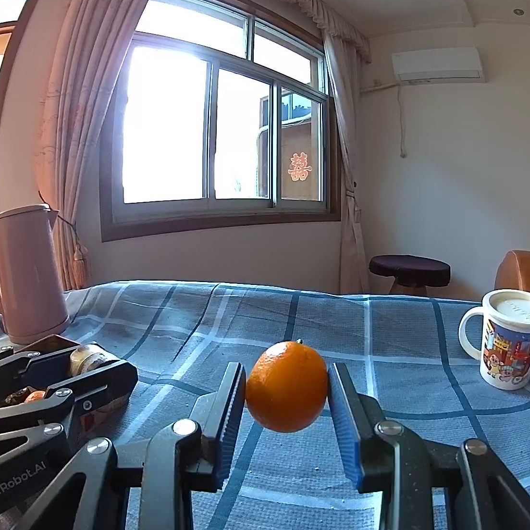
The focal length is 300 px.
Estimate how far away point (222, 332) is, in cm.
39.5
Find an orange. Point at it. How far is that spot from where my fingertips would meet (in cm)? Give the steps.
Where the fingertips would meet: pixel (286, 375), depth ~ 12.9 cm
Orange: pixel (287, 387), depth ~ 11.0 cm
Forward = object depth - fingertip depth = 11.0 - 12.9 = -1.9 cm
Right of the fingertips ~ 0.0 cm
Down from the fingertips ~ -0.1 cm
Total distance = sqrt(forward**2 + right**2 + down**2) = sqrt((-1.9)**2 + 0.0**2 + (-0.1)**2) = 1.9 cm
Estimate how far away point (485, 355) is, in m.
0.29
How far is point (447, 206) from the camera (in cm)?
202.7
